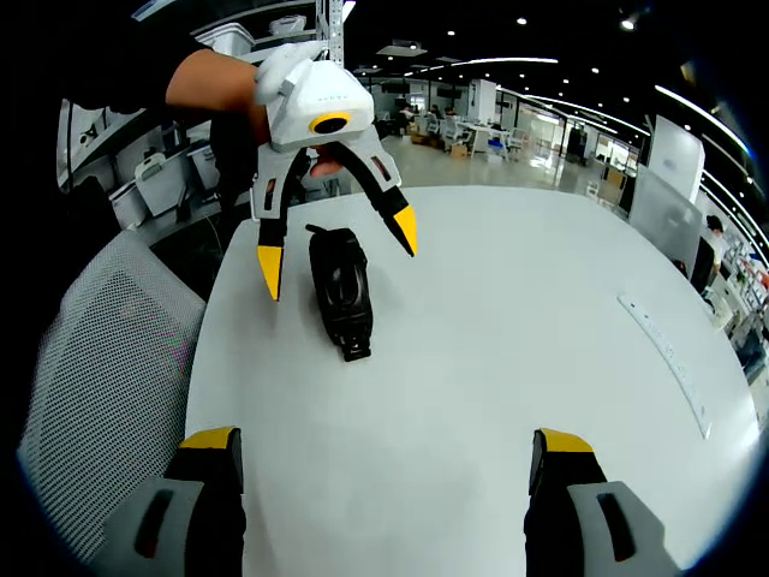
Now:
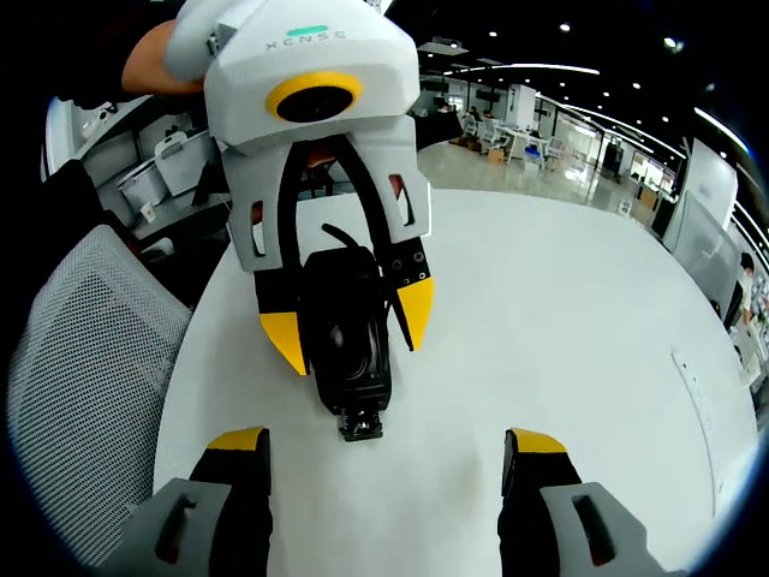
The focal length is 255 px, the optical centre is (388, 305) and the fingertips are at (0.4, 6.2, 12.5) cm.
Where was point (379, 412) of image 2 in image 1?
[367, 338]
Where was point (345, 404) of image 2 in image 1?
[343, 332]
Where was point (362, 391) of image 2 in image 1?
[354, 317]
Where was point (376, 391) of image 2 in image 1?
[362, 317]
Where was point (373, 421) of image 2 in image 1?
[363, 341]
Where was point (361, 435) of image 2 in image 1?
[355, 354]
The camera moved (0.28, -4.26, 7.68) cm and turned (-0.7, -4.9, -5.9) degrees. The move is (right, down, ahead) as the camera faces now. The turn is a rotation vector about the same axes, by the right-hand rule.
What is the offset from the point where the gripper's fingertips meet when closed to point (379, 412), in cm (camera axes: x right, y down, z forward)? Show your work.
Match in image 1: (367, 338)
Lens distortion: too large to triangulate
Estimated depth ≈ 15.8 cm
Right of the camera ≈ -0.6 cm
Down from the camera ≈ 7.1 cm
Offset = (right, down, depth) - fingertips = (-0.6, 7.1, 15.8) - (0.4, 6.2, 12.5) = (-1.0, 0.9, 3.3) cm
Is that point where the fingertips would close? no
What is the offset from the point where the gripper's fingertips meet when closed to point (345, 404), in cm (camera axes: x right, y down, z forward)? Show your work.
Match in image 1: (343, 332)
Lens distortion: too large to triangulate
Estimated depth ≈ 14.2 cm
Right of the camera ≈ -2.5 cm
Down from the camera ≈ 5.9 cm
Offset = (right, down, depth) - fingertips = (-2.5, 5.9, 14.2) - (0.4, 6.2, 12.5) = (-2.9, -0.3, 1.7) cm
Is that point where the fingertips would close? no
